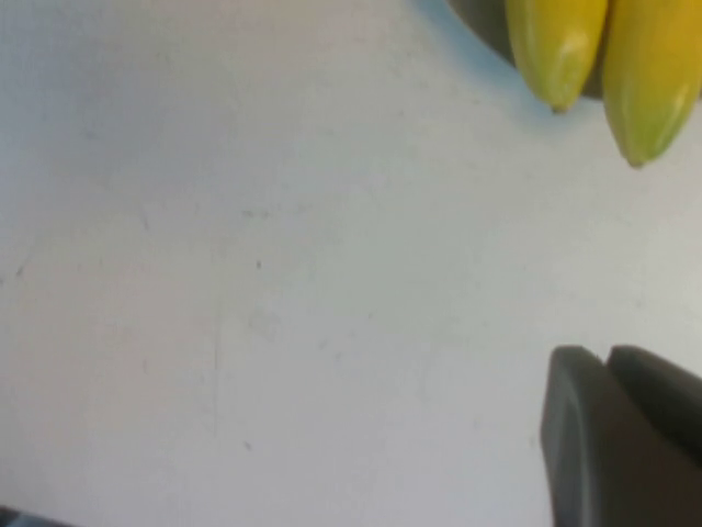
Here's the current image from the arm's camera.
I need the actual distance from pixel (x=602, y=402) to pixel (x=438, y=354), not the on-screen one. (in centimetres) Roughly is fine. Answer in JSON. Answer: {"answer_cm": 21}
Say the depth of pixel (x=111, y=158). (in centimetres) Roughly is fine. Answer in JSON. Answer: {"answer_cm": 29}
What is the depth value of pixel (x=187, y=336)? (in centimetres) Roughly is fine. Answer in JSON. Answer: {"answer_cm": 30}
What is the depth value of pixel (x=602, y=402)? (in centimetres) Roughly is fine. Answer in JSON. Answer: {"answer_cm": 10}
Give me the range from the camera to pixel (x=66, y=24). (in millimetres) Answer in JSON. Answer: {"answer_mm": 277}
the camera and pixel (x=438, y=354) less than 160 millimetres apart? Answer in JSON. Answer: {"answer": false}
